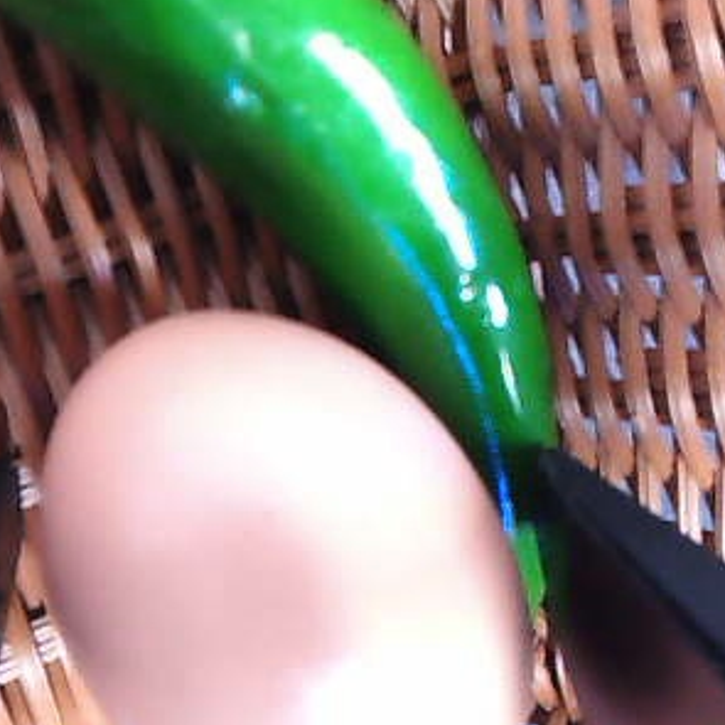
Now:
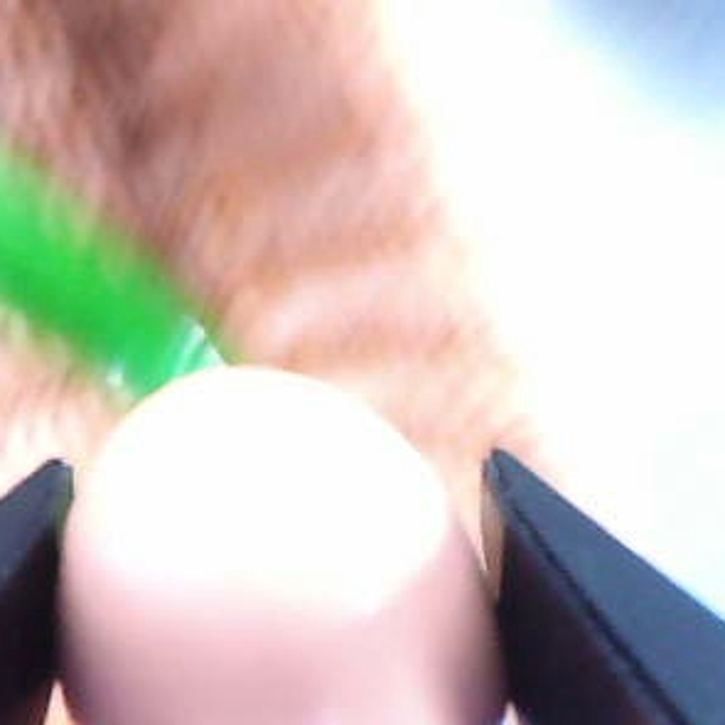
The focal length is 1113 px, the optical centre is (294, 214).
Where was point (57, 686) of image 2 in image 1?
on the gripper
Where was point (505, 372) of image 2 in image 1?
out of view
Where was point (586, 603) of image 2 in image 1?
on the gripper
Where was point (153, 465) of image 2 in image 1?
moved
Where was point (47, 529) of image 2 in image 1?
on the gripper
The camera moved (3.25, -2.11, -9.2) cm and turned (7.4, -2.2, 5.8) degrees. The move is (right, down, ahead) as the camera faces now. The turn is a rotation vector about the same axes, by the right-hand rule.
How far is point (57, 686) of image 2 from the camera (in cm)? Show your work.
In image 1: it moves with the camera, so can't triangulate
Depth ≈ 11.0 cm
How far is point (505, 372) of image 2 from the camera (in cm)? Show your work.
In image 1: out of view, so can't triangulate
Depth ≈ 19.4 cm
